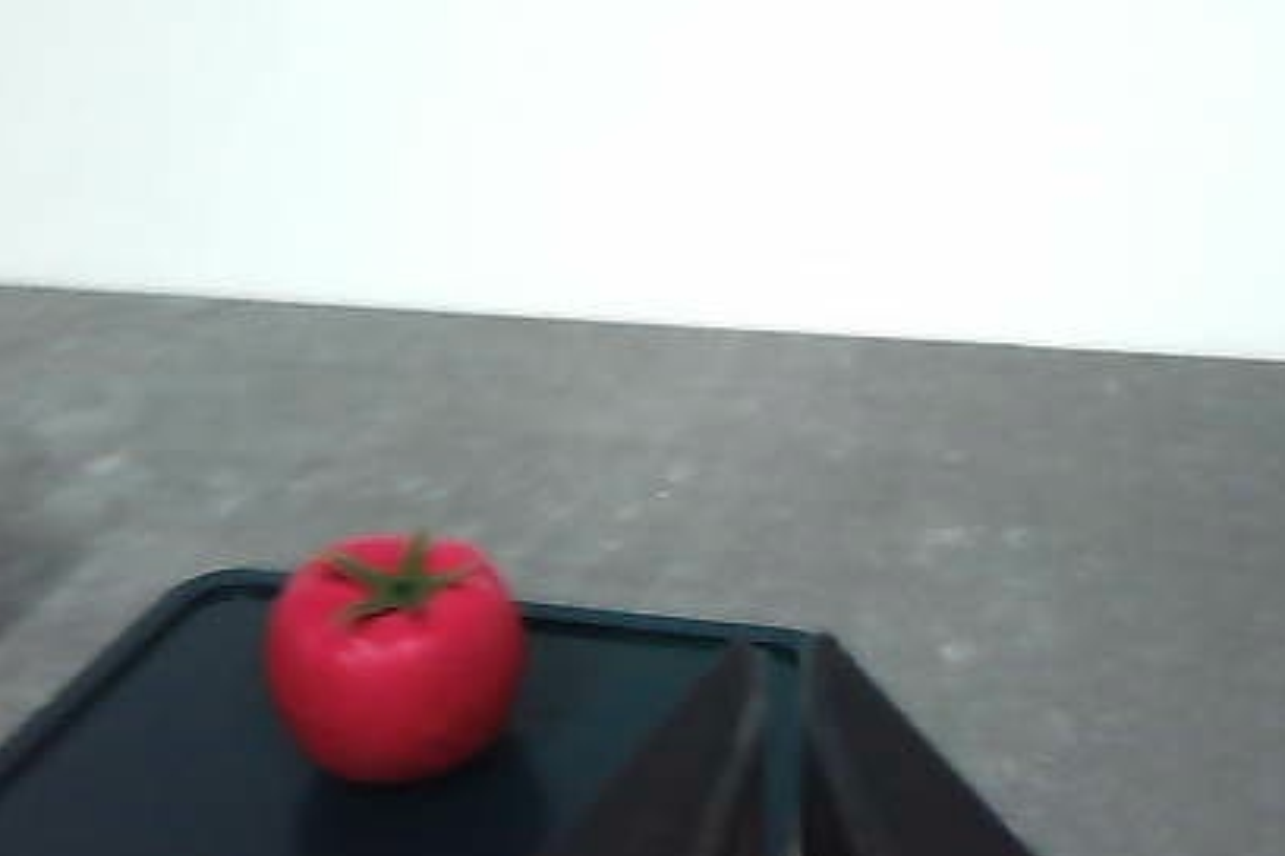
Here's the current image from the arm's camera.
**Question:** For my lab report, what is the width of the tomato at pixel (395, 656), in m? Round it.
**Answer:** About 0.08m across.

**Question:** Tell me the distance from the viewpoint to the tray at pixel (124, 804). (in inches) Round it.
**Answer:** It's about 18in away.

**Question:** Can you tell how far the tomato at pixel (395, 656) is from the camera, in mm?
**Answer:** Estimated at 432mm.

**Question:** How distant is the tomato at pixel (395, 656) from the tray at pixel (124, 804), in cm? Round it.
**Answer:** Looks like 11cm.

